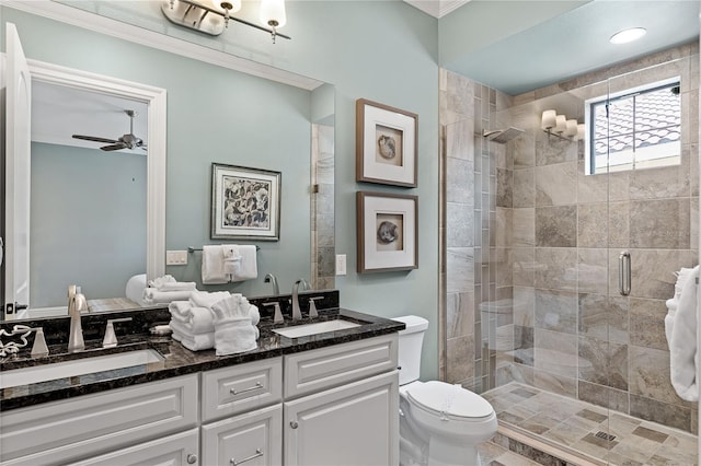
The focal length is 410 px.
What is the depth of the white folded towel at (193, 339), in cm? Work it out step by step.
Edge pixels: (171, 332), (214, 345)
Physical size ≈ 15.0 cm
Size in pixels = √((214 − 171)² + (345 − 332)²) = 45 px
Depth = focal length × physical size ÷ size in pixels = 410 × 15.0 ÷ 45 = 136.7 cm
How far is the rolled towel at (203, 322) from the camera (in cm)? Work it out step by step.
Edge pixels: (201, 307), (201, 334)
Physical size ≈ 9.1 cm
Size in pixels = 334 − 307 = 27 px
Depth = focal length × physical size ÷ size in pixels = 410 × 9.1 ÷ 27 = 138.2 cm
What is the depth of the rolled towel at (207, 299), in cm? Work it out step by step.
Edge pixels: (190, 296), (229, 296)
Physical size ≈ 14.5 cm
Size in pixels = 229 − 190 = 39 px
Depth = focal length × physical size ÷ size in pixels = 410 × 14.5 ÷ 39 = 152.4 cm
